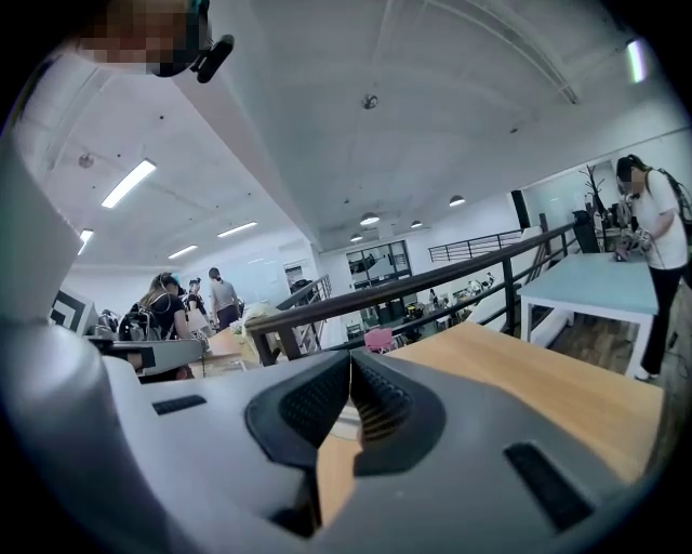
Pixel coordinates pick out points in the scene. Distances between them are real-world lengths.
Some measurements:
Determine the distance from point <456, 141> to point <498, 232>. Round it. 3.3 meters
Guess how far point <442, 146> is from the lens. Round it. 3.1 meters
Is point <391, 260> further back in the scene than point <294, 238>? Write 1 for yes and 0 for no. 1
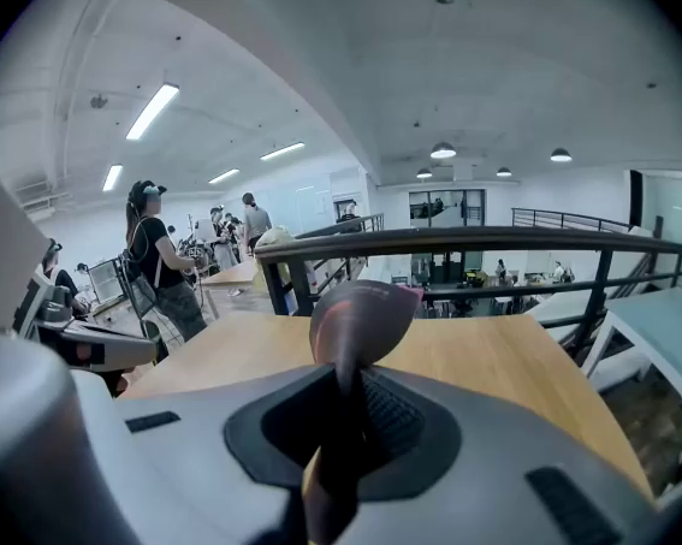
Determine the distance from point <300, 170> to point <262, 354>. Round it. 5.7 meters
Guess how far point <324, 209> is from the lens. Round it. 5.2 meters
Is point <422, 236> further back in the scene than point <306, 169>? Write 1 for yes and 0 for no. 0
